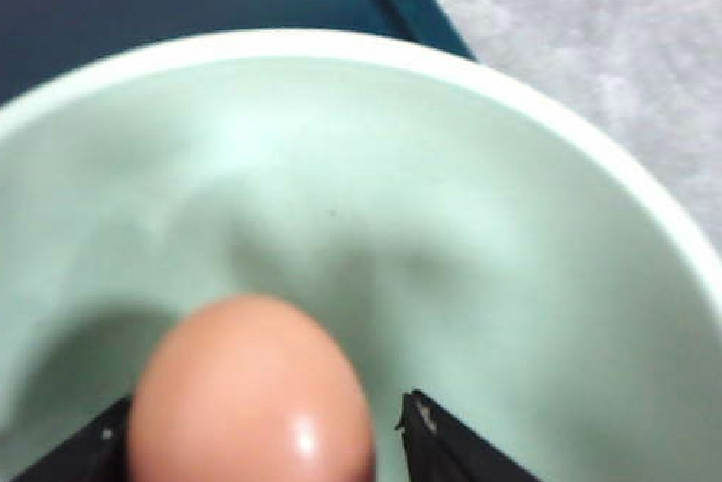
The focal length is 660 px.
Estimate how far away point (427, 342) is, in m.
0.143
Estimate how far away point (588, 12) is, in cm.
17.3
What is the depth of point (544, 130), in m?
0.099
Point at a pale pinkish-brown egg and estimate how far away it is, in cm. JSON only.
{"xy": [252, 459], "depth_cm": 9.3}
